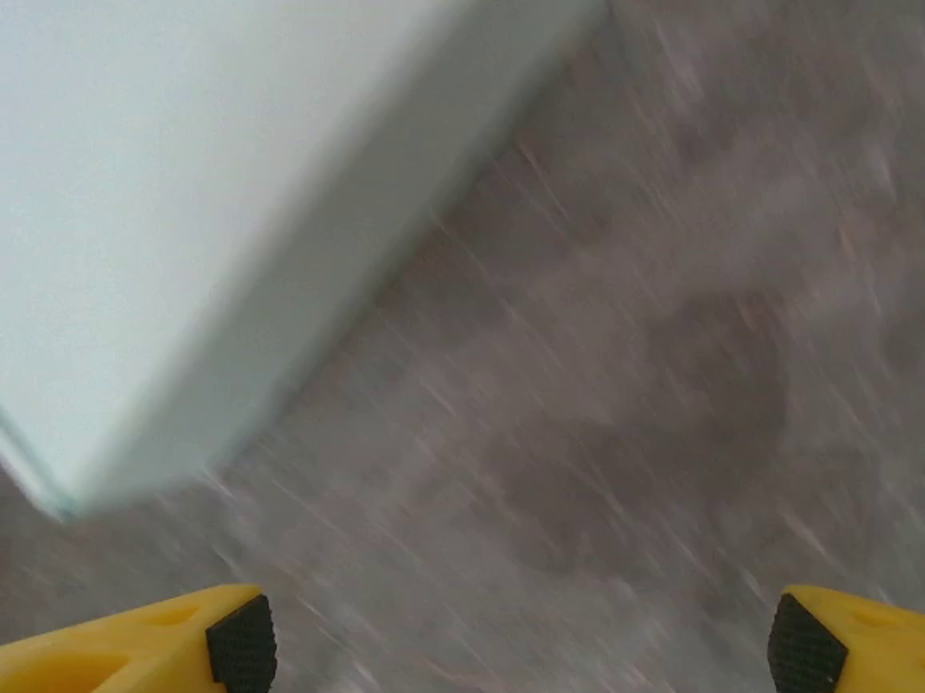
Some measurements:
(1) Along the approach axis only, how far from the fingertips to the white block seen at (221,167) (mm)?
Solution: Roughly 49 mm ahead of the tips.
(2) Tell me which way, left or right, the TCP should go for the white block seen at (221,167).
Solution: I'm going with left.
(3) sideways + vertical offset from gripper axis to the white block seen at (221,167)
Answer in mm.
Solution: Move 54 mm left and 58 mm up.
